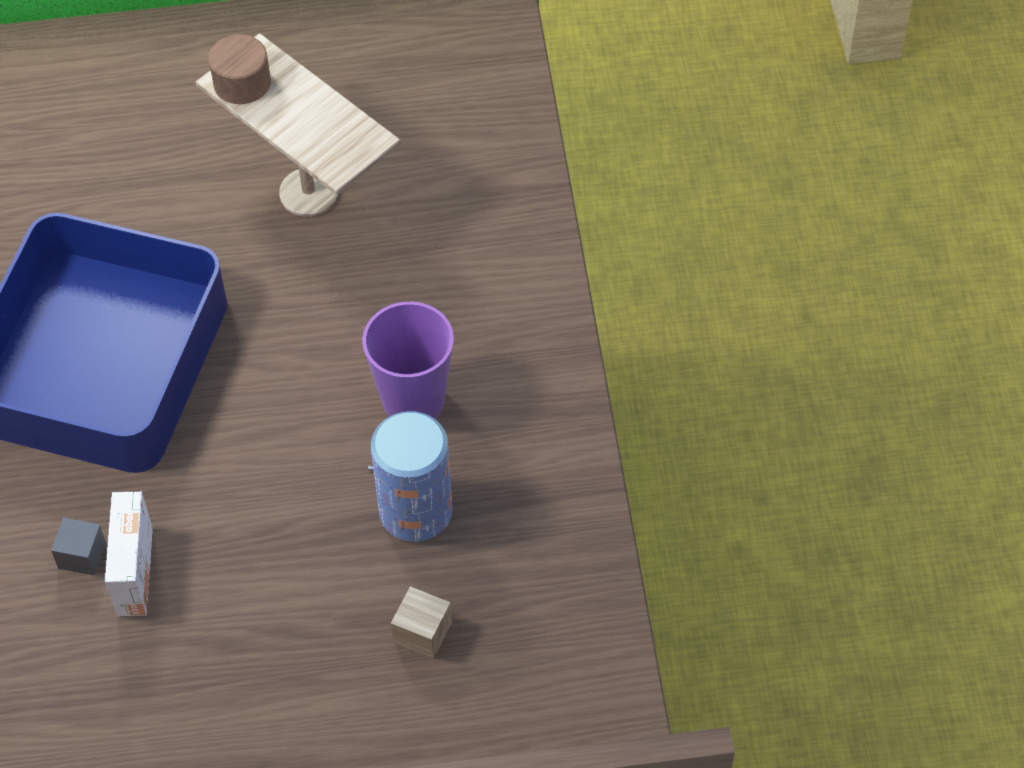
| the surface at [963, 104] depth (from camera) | 3.28 metres |
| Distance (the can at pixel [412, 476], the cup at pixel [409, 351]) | 0.20 metres |
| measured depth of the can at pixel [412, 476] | 1.90 metres |
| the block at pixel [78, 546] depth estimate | 1.96 metres |
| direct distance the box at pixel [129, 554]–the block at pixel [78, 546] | 0.07 metres |
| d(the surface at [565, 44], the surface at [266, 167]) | 1.20 metres |
